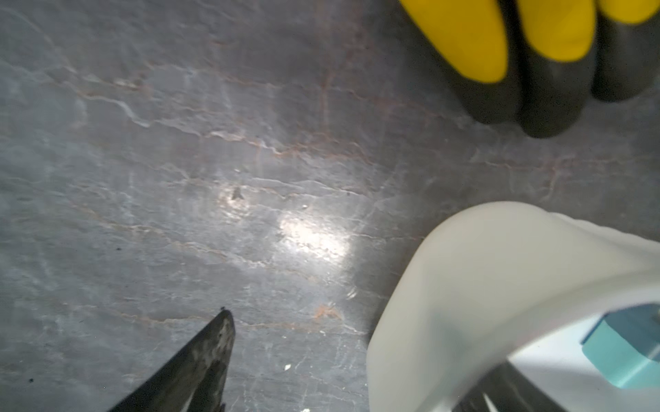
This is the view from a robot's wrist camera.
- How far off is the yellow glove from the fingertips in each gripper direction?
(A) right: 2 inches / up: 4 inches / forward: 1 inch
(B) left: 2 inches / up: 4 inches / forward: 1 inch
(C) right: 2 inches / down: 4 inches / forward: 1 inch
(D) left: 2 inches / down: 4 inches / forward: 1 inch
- A
